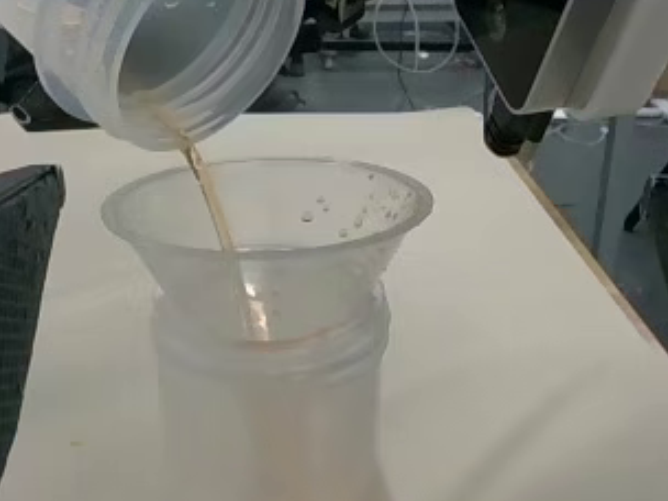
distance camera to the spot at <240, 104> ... 7.0 inches
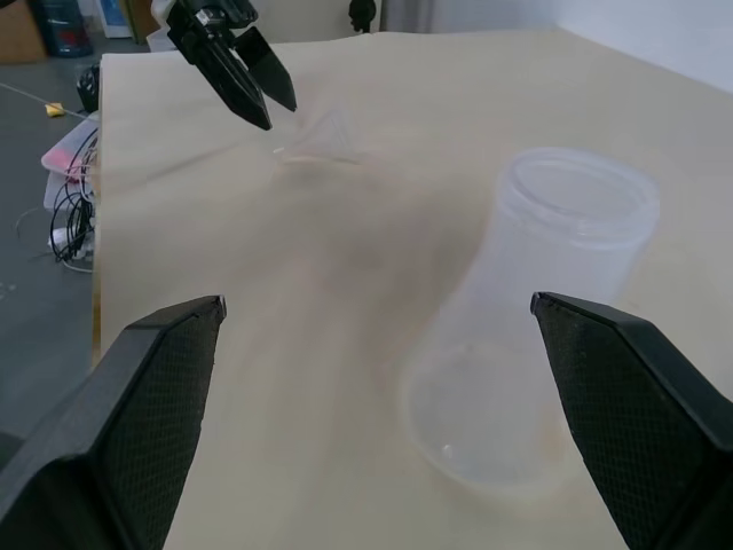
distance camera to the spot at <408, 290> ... 10.7 inches
